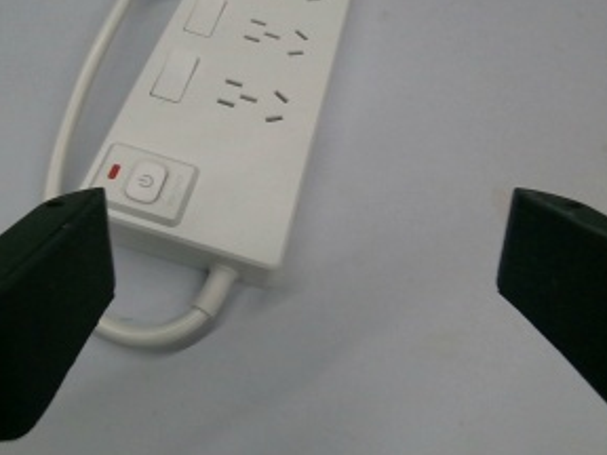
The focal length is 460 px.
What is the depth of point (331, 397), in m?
0.183
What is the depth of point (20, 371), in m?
0.067
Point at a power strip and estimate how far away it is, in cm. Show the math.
Location: (199, 163)
Edge pixels: (140, 76), (318, 122)
Apparent size = √((318 − 140)² + (122 − 76)²) = 184 px
Real size ≈ 8.4 cm
Depth = focal length × real size / apparent size = 460 × 8.4 / 184 = 21.0 cm
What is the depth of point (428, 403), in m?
0.188
